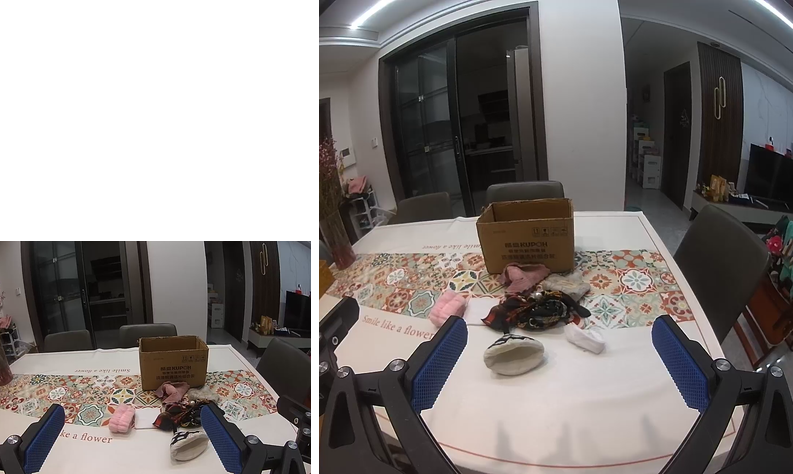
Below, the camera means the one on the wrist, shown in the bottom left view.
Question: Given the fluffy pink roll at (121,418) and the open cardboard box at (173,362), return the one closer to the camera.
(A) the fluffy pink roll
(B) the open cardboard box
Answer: A

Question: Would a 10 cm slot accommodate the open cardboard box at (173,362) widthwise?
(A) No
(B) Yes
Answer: A

